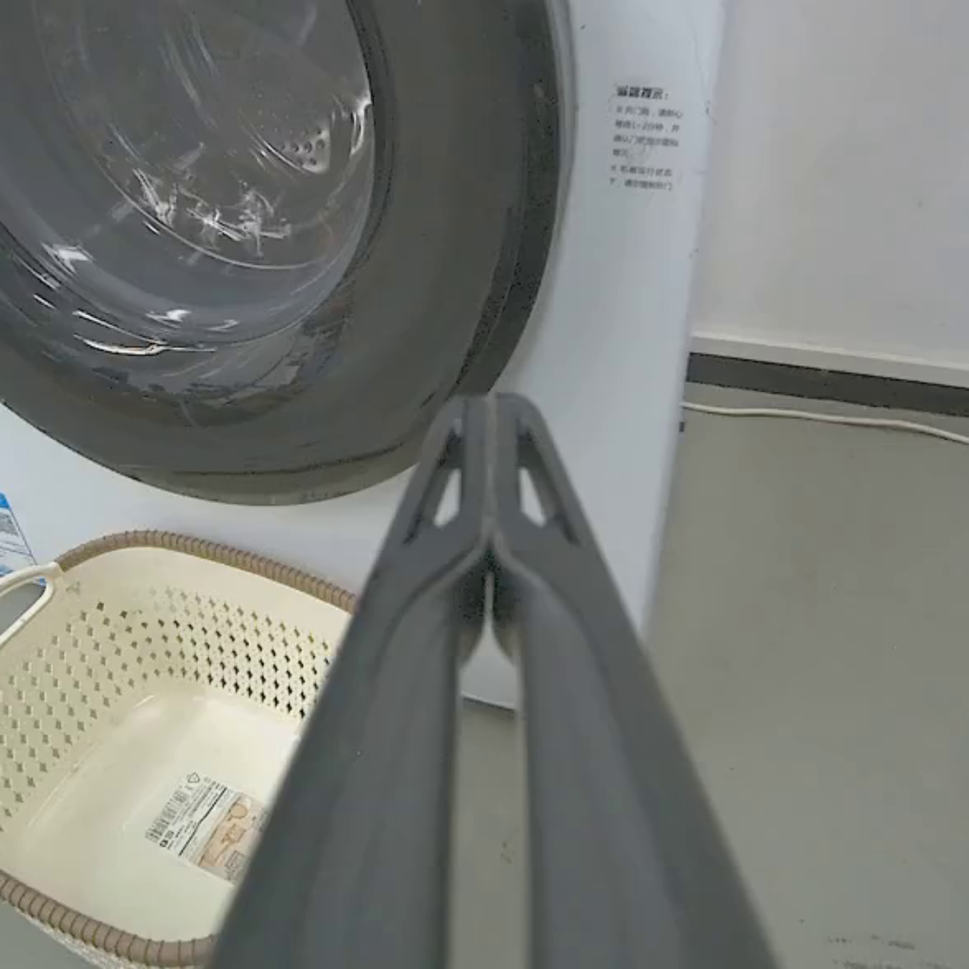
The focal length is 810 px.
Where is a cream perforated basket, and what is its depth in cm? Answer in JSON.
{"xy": [83, 760], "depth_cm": 62.1}
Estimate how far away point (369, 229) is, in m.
0.41
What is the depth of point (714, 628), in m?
0.72
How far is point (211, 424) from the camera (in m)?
0.50
